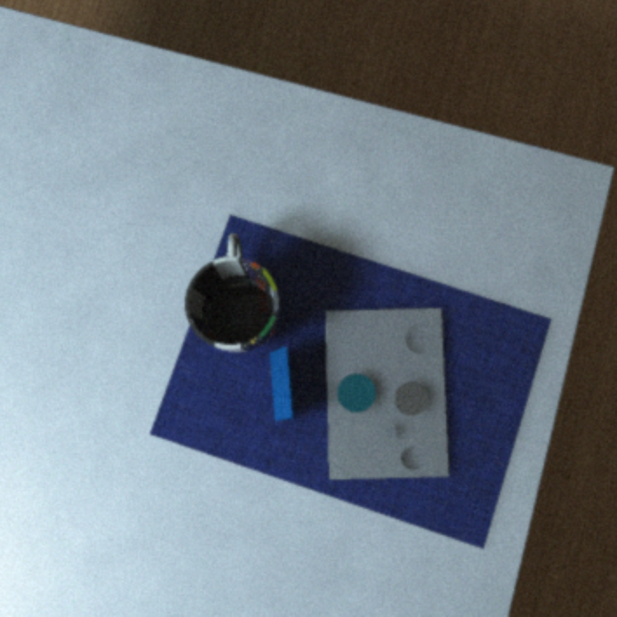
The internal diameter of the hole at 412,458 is 2.5 cm.
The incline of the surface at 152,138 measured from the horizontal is 0°.
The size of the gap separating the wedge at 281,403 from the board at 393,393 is 3.7 cm.
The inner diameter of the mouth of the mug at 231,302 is 8.8 cm.
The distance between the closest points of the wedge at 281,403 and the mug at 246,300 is 1.2 cm.
